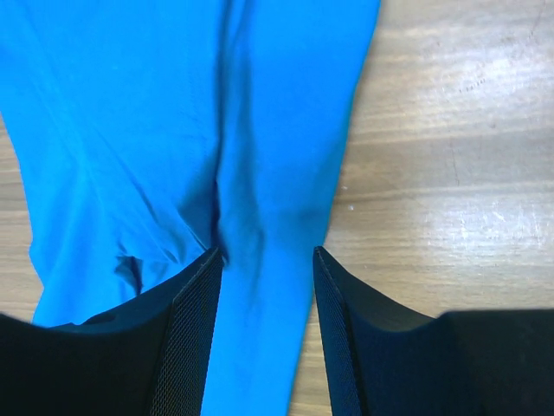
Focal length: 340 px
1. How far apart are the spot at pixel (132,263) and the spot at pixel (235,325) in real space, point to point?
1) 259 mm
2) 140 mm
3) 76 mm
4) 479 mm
3) 76 mm
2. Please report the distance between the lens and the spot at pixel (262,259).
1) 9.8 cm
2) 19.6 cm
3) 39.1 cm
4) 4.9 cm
2) 19.6 cm
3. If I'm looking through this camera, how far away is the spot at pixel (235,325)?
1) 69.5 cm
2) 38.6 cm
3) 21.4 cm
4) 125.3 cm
3) 21.4 cm
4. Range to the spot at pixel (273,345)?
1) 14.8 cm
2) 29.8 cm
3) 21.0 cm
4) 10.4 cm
3) 21.0 cm
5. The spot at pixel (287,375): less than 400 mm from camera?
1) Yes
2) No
1) Yes
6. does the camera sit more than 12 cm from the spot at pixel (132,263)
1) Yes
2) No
1) Yes
